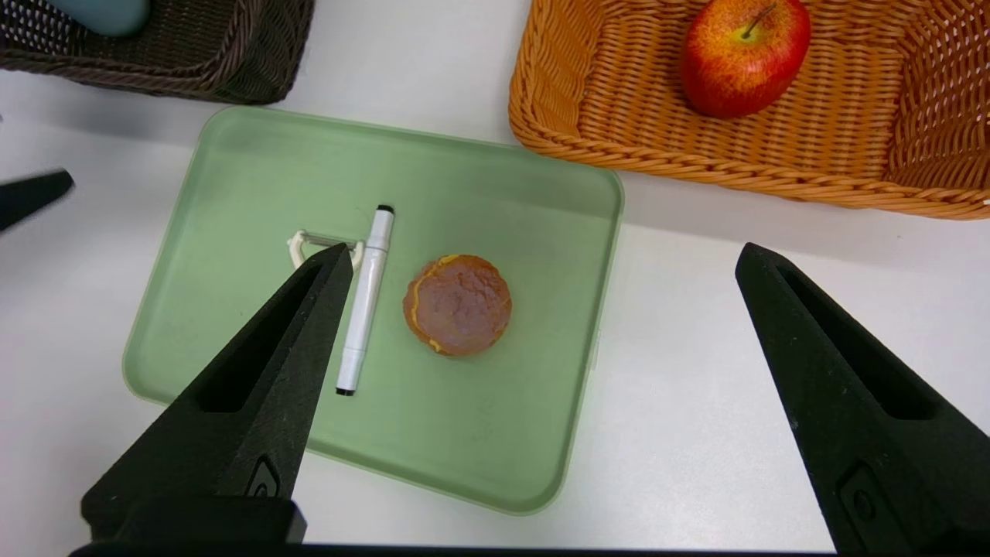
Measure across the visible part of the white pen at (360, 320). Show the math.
Actual size ~ 15.4 cm
Edges: (344, 395), (385, 205)
Size in pixels = sqrt((385 - 344)**2 + (395 - 205)**2) = 194 px
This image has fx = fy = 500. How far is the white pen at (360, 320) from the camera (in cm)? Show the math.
Distance from the camera = focal length * actual size / size in pixels = 500 * 15.4 / 194 = 39.7 cm
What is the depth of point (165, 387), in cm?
42.4
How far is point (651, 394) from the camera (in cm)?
36.1
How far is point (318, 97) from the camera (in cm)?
45.9
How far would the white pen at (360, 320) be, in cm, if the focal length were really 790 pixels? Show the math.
Distance from the camera = focal length * actual size / size in pixels = 790 * 15.4 / 194 = 62.7 cm
